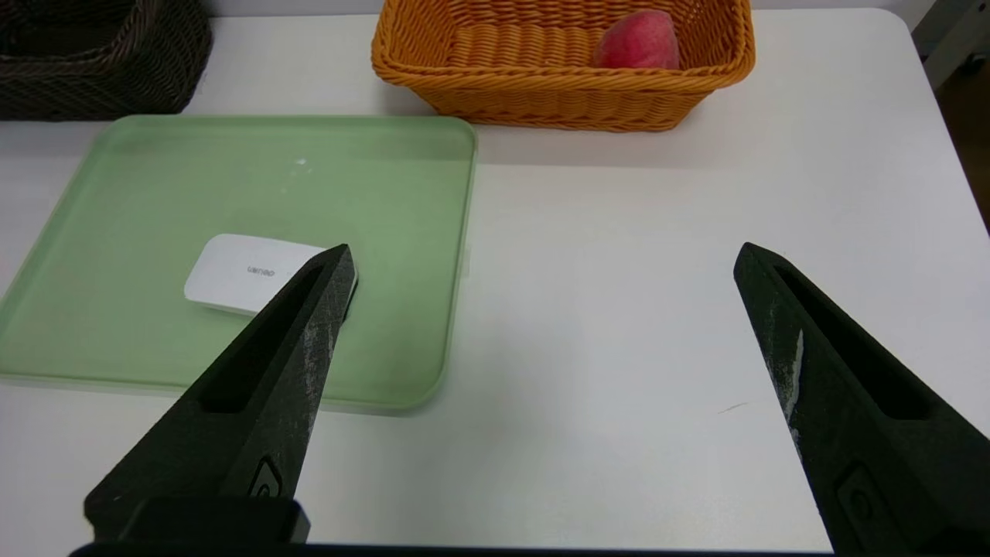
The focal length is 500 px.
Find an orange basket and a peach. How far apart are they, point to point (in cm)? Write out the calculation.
Orange basket: at (435, 41), depth ≈ 48.7 cm
Peach: at (637, 45), depth ≈ 38.8 cm
Gap in the image plane ≈ 17.7 cm
Depth gap = 48.7 − 38.8 = 9.9 cm
Straight-line distance = √(gap in the image plane² + depth gap²) = √(17.7² + 9.9²) = 20.3 cm
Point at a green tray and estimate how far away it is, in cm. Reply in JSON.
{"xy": [318, 180], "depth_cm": 45.4}
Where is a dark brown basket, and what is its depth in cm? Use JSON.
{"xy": [101, 56], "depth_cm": 40.6}
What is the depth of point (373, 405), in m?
0.35
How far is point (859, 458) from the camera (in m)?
0.07
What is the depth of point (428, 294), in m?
0.39
